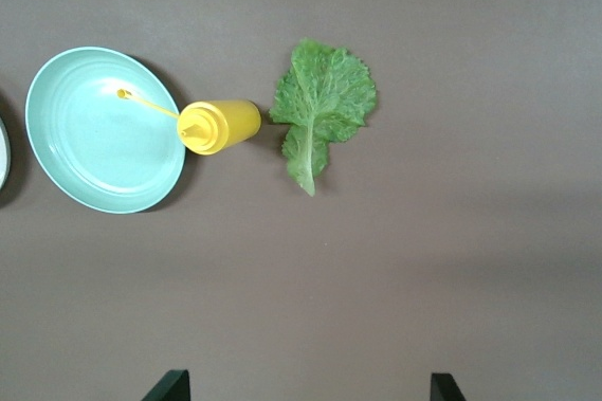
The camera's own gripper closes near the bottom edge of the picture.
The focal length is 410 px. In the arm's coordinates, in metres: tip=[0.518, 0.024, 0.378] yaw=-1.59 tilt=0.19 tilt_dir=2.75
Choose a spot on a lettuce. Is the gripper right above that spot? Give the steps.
Lettuce: pixel (325, 94)
Spot straight below the gripper: (350, 194)
Gap right in the picture ≈ -0.027 m
Gap up in the picture ≈ 0.121 m
Picture right, in the arm's axes = (cos(yaw), sin(yaw)) = (cos(-1.59), sin(-1.59)) = (-0.019, -1.000)
Picture up, in the arm's axes = (-sin(yaw), cos(yaw)) = (1.000, -0.019)
Move = gap right × picture right + gap up × picture up = -0.027 × (-0.019, -1.000) + 0.121 × (1.000, -0.019) = (0.122, 0.025) m
New position = tip + move = (0.518, 0.024) + (0.122, 0.025) = (0.640, 0.049) m
Length of the move = √(0.122² + 0.025²) = 0.125 m
Lined up (within 0.02 m)? 0.125 ≥ 0.02, so no
